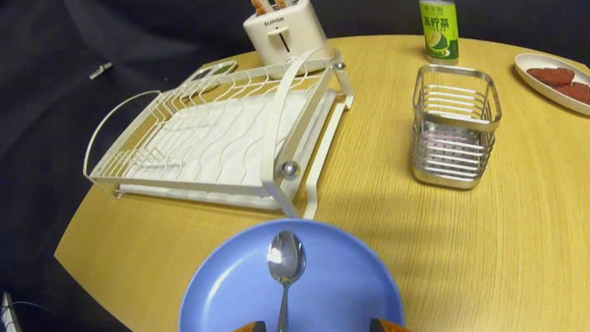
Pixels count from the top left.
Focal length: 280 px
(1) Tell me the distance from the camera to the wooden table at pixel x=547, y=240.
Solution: Roughly 15.5 cm from the viewpoint.
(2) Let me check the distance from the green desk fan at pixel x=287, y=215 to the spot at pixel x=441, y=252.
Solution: I can't spot any green desk fan.
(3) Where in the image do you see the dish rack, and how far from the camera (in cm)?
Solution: x=217, y=138, 41.9 cm
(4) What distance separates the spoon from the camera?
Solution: Maybe 19.0 cm.
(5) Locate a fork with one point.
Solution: This image doesn't seem to have a fork in it.
